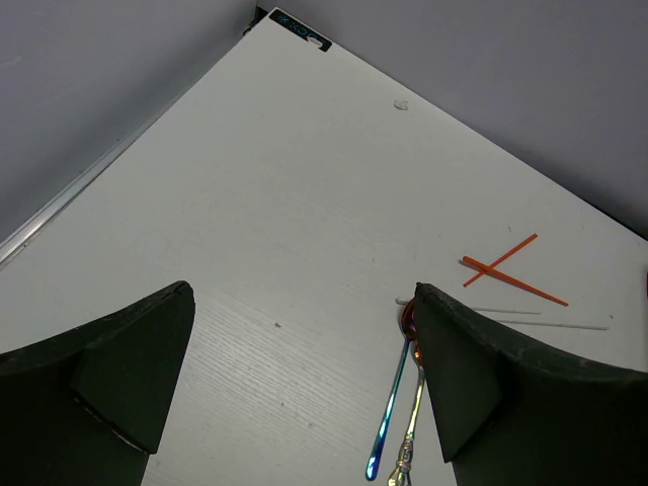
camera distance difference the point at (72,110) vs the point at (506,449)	331 mm.
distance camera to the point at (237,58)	590 mm.
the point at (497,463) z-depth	80 mm.
